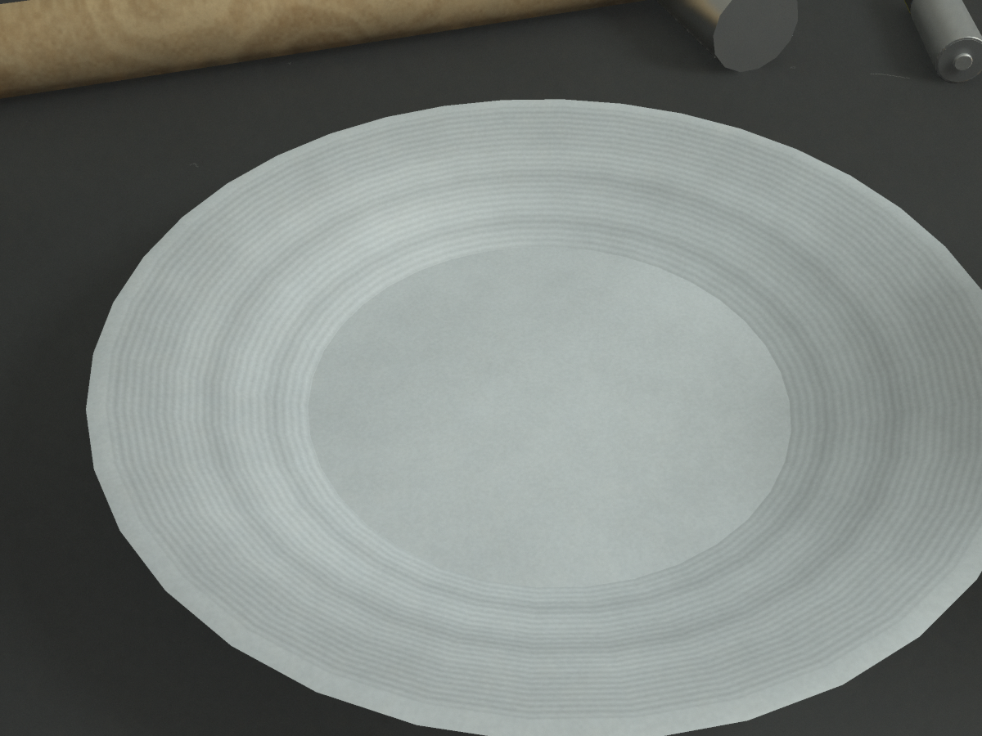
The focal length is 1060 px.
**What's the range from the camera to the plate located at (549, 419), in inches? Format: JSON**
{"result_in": 8.0}

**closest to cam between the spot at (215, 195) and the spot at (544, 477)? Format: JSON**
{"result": "spot at (544, 477)"}

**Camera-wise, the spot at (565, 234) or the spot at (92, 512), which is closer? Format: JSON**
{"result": "spot at (92, 512)"}

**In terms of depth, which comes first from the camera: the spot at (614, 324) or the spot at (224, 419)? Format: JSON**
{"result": "spot at (224, 419)"}

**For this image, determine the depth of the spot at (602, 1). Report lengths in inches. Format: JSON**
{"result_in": 13.1}

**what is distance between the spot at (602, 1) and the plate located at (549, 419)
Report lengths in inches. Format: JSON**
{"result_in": 7.2}

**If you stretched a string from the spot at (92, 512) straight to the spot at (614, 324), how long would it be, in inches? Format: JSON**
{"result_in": 4.3}

